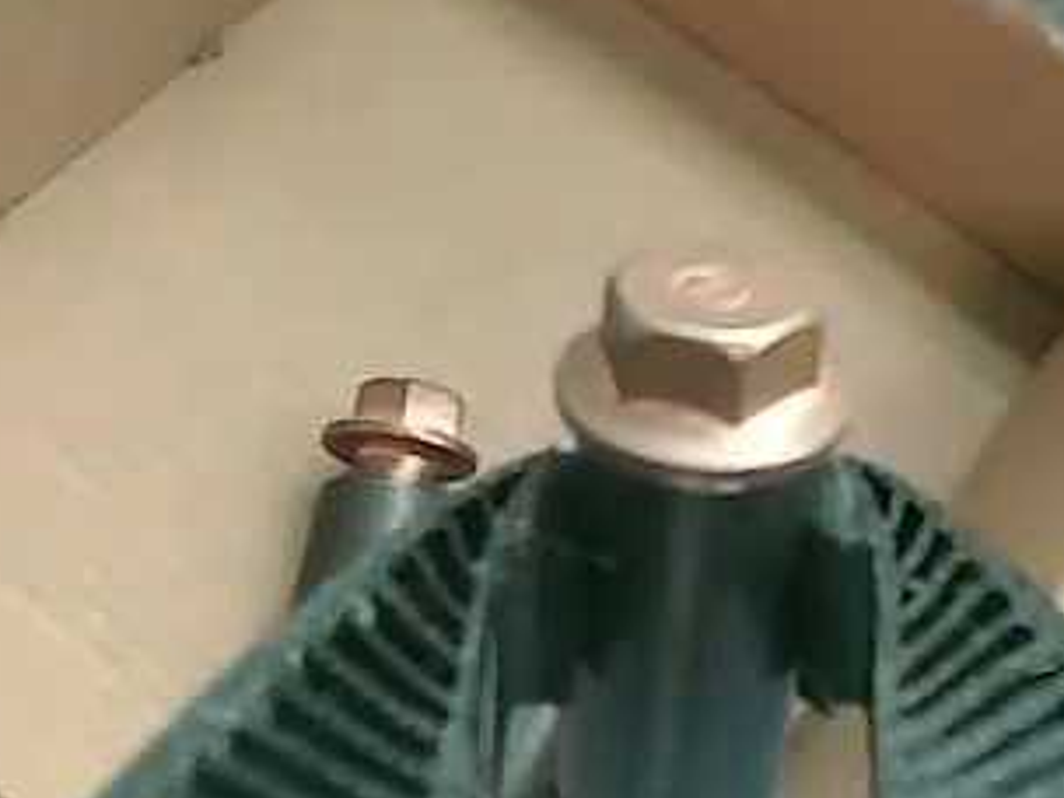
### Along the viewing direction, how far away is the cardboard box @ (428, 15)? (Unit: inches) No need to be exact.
10

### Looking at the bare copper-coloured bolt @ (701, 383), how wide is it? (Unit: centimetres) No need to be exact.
2

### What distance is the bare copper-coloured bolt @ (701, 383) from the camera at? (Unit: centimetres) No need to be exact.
10

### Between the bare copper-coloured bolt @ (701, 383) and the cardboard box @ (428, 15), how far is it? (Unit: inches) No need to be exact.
7

